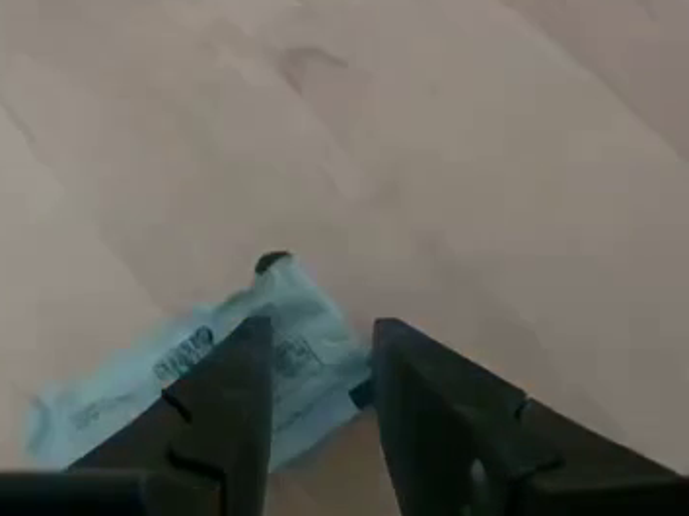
lateral gap to the sachet near (312, 349): 1 mm to the left
